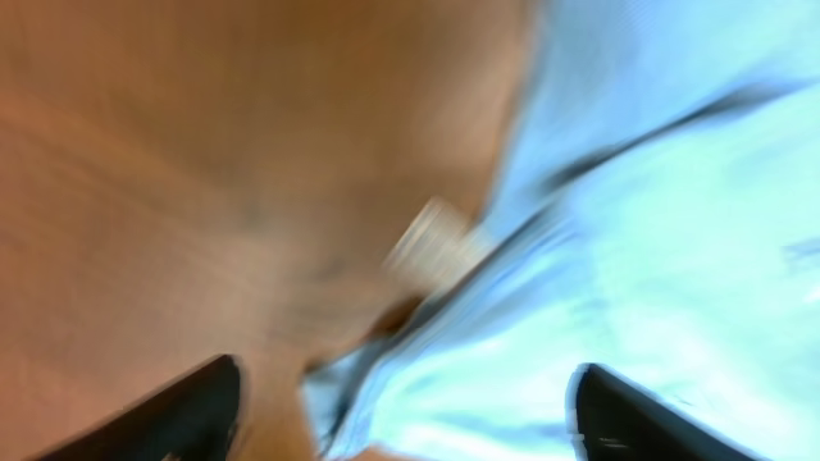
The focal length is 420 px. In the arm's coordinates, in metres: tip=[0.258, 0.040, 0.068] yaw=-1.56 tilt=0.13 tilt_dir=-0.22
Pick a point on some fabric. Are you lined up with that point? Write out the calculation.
Fabric: pixel (654, 281)
Spot straight below the gripper: (403, 253)
Error right in the image ≈ 0.106 m
Error up in the image ≈ -0.012 m
Image right, in the arm's axes = (cos(yaw), sin(yaw)) = (cos(-1.56), sin(-1.56)) = (0.011, -1.000)
Image up, in the arm's axes = (-sin(yaw), cos(yaw)) = (1.000, 0.011)
Move = error right * image right + error up * image up = 0.106 * (0.011, -1.000) + (-0.012) * (1.000, 0.011) = (-0.011, -0.106) m
Target = tip + move = (0.258, 0.040) + (-0.011, -0.106) = (0.247, -0.066) m
Distance to move = sqrt((-0.011)^2 + (-0.106)^2) = 0.107 m
Lined up (within 0.02 m)? 0.107 >= 0.02, so no
